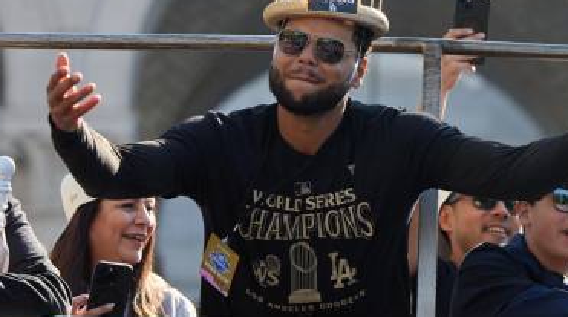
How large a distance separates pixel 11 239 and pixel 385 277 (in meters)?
1.34

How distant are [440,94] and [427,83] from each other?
16 cm

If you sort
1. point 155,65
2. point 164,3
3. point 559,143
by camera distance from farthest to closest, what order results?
point 155,65, point 164,3, point 559,143

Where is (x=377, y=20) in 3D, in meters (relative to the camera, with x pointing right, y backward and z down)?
(0.27, -11.35, -0.40)

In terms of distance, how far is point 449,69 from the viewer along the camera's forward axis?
12.9 metres

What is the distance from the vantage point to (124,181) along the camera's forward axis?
431 inches

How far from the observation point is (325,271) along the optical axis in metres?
11.1

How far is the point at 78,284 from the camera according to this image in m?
14.1

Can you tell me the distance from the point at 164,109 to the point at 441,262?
87.1 feet

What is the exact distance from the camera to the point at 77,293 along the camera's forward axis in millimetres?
14086

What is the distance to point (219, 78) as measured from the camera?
41118 millimetres

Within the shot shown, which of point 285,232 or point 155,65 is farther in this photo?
point 155,65

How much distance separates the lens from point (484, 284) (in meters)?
11.8

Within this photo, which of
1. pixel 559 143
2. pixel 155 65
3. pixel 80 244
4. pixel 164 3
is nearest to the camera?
pixel 559 143

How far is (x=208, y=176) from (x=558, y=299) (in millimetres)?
1078

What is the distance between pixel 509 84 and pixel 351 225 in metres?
29.5

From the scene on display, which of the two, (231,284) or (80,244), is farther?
(80,244)

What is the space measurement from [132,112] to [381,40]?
17.5 meters

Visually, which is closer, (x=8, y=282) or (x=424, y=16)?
(x=8, y=282)

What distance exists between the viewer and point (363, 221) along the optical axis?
36.5ft

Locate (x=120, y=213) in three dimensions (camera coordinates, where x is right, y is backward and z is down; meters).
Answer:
(-0.60, -14.21, 0.20)

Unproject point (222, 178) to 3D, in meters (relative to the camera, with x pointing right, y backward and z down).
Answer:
(-0.18, -11.33, 0.06)

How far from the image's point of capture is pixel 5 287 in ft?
36.1
